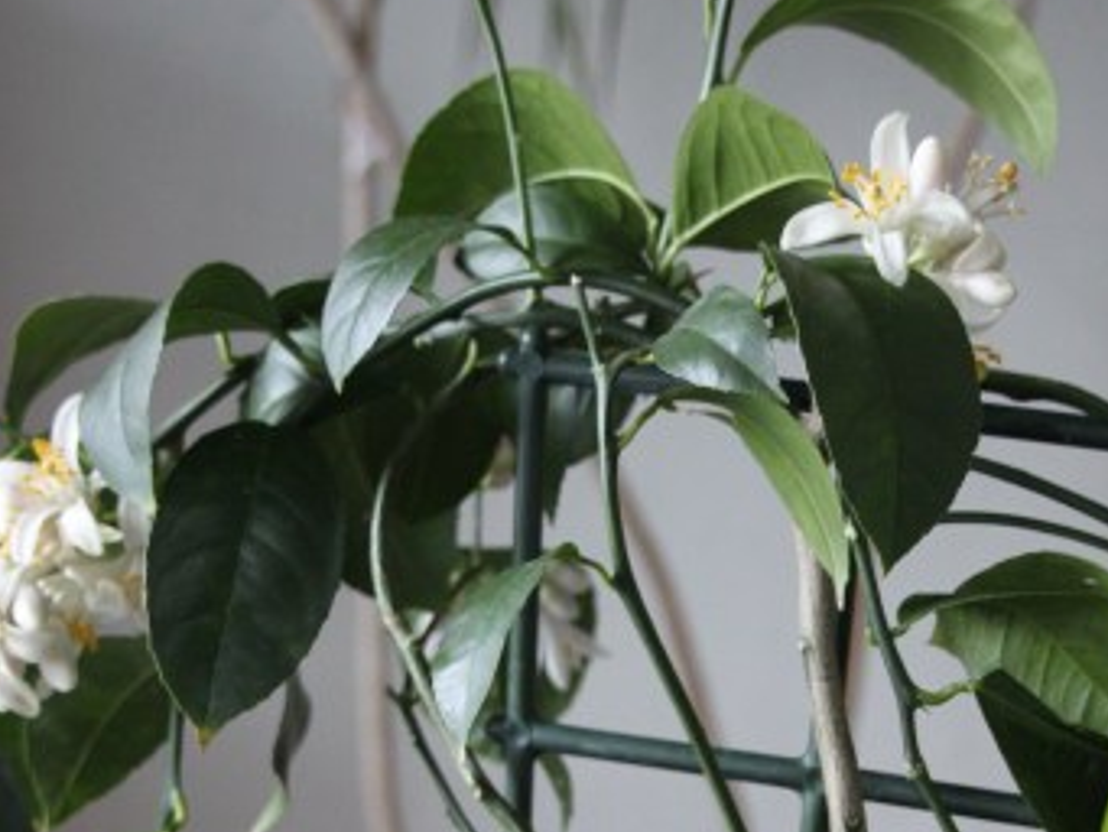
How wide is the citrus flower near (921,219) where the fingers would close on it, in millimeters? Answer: Roughly 42 millimeters.
